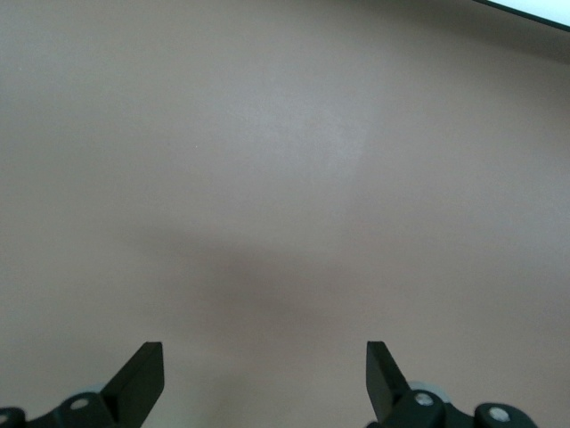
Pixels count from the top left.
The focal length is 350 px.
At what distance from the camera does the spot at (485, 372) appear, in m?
0.615 m

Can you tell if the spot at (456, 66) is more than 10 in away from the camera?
Yep

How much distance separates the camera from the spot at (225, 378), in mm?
607 mm

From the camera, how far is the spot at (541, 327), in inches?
24.2 in

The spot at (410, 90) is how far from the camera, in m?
0.566 m

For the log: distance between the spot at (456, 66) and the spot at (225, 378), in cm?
66.2 cm

